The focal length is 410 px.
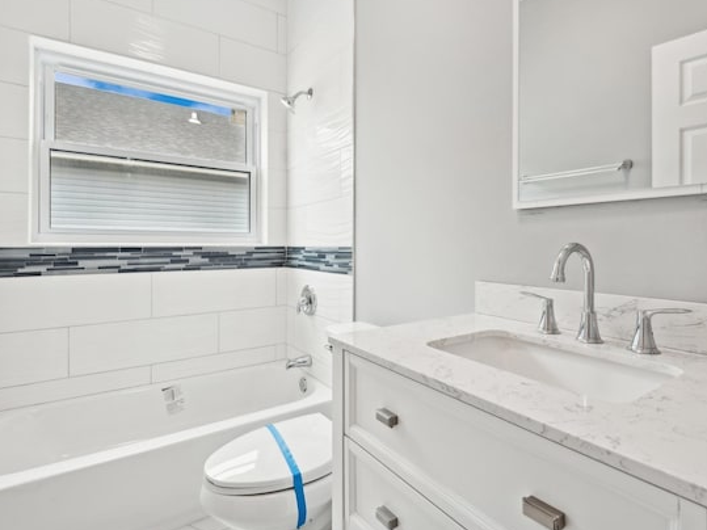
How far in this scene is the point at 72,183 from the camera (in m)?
2.11

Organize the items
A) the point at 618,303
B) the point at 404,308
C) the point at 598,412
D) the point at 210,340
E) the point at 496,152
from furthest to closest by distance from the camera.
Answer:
the point at 210,340, the point at 404,308, the point at 496,152, the point at 618,303, the point at 598,412

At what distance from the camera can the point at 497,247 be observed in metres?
1.23

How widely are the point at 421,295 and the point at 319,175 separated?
0.99 metres

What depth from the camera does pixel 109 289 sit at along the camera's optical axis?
6.89ft

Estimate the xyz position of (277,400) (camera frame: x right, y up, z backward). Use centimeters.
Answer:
(-45, -80, -244)

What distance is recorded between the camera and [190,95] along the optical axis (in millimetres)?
2413

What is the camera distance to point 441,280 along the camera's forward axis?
1.45 metres

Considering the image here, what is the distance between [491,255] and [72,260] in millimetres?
1940

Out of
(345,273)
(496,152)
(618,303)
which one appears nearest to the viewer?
(618,303)

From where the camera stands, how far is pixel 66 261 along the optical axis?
2010 mm

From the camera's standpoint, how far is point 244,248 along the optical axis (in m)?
2.46

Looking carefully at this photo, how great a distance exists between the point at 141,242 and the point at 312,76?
4.23 ft

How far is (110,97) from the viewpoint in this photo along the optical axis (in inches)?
86.7

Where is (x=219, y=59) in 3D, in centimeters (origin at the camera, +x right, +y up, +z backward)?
(-76, 117, -233)

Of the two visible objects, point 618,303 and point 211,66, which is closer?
point 618,303

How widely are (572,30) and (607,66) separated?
0.16m

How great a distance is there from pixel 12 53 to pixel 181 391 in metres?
1.76

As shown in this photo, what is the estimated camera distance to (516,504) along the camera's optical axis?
0.58 metres

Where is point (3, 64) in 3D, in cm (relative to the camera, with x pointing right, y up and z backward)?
(-153, 88, -184)

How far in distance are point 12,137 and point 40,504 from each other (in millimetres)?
1523

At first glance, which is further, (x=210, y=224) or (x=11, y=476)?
(x=210, y=224)

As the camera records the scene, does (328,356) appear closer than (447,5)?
No
